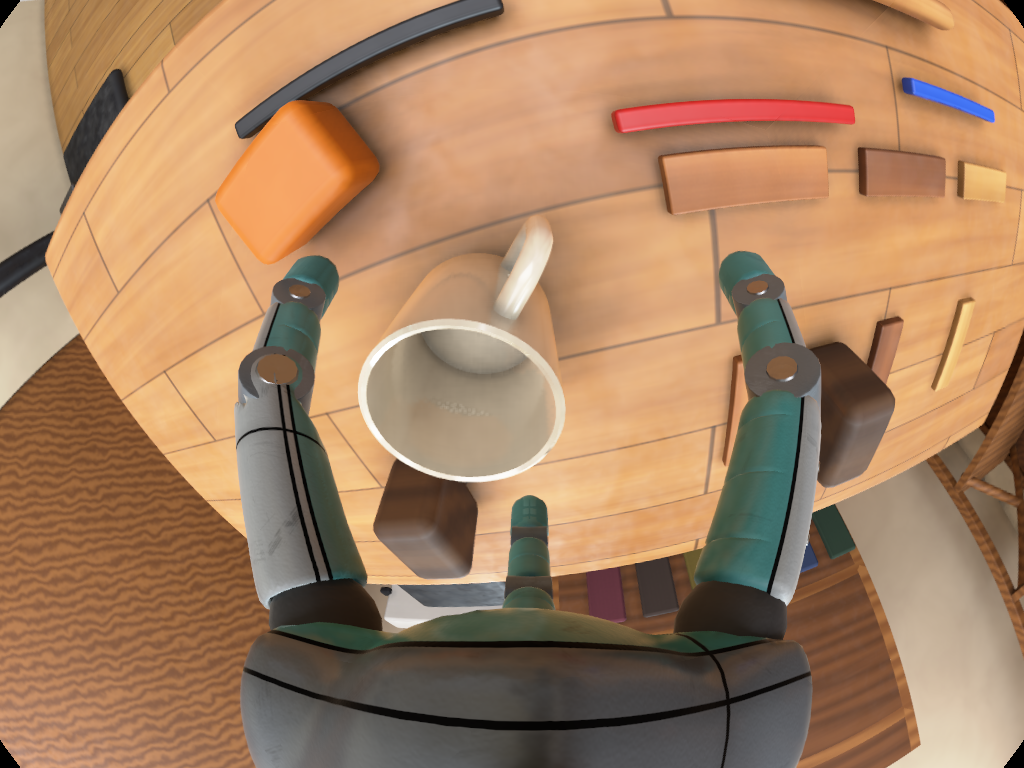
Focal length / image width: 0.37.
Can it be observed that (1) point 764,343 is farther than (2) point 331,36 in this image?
No

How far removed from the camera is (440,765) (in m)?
0.017

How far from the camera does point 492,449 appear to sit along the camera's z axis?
199 mm

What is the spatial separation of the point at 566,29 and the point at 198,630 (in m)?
1.495

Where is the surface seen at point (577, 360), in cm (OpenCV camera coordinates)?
(4.5, -1.6, 25.4)

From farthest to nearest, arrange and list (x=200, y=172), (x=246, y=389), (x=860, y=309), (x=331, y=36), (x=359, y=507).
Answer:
1. (x=359, y=507)
2. (x=860, y=309)
3. (x=200, y=172)
4. (x=331, y=36)
5. (x=246, y=389)

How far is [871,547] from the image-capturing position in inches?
38.61

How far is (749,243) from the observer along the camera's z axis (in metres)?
0.196

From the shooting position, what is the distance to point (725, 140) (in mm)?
160

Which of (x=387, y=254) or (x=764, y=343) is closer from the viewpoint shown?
(x=764, y=343)

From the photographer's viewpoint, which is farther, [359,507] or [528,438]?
[359,507]

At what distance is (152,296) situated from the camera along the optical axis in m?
0.224

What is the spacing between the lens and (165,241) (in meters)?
0.196

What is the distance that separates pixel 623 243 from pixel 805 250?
13.7 cm

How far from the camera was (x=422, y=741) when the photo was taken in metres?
0.018

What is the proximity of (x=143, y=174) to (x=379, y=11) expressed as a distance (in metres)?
0.226

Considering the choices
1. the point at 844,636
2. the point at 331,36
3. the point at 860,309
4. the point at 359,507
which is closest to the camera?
the point at 331,36

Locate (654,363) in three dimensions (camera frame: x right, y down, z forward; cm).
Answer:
(10.1, -1.5, 25.3)

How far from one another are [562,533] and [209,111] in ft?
1.617

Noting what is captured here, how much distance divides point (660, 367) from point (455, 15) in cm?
25.3

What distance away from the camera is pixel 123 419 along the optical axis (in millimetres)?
840

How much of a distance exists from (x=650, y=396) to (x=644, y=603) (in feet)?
2.445

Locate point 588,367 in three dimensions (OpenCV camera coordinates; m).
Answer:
(0.053, -0.011, 0.257)
